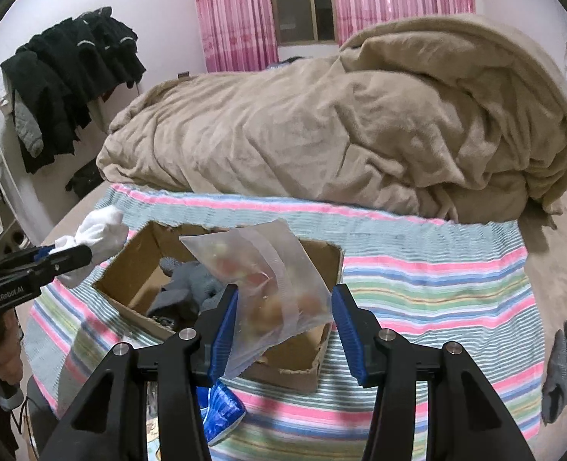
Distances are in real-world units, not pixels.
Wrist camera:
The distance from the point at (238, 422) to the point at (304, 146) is 33.7 cm.
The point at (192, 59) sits 206.3 cm from the camera.
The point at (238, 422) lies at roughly 14.7 cm from the camera.
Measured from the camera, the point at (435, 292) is 23.7 cm away.
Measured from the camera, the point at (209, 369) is 6.4 cm away.
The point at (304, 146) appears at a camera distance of 32.2 cm.
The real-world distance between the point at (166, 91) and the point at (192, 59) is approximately 219.1 cm.
